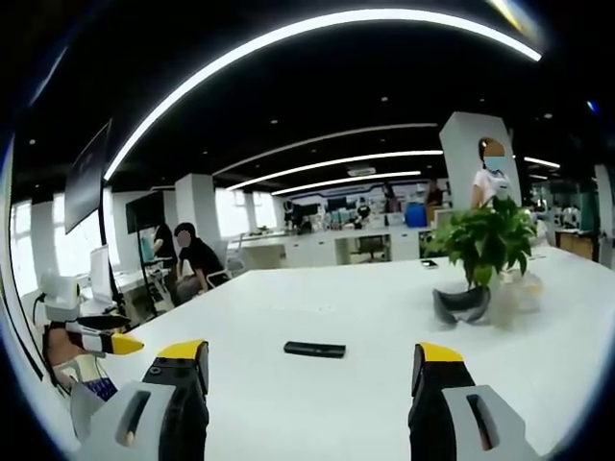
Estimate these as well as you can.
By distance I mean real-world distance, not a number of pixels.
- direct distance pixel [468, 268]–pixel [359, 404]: 45.7 cm
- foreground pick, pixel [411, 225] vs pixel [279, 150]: Pixel [411, 225]
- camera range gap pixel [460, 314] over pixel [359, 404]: 15.0 cm
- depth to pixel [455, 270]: 77.0 cm
